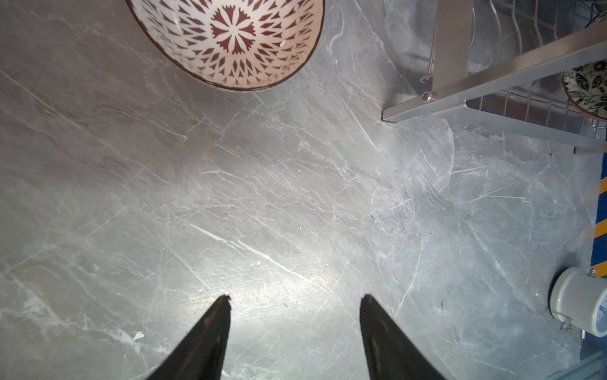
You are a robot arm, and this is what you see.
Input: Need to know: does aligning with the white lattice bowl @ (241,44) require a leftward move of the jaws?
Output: Yes
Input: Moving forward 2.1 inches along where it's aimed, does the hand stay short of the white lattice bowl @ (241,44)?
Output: Yes
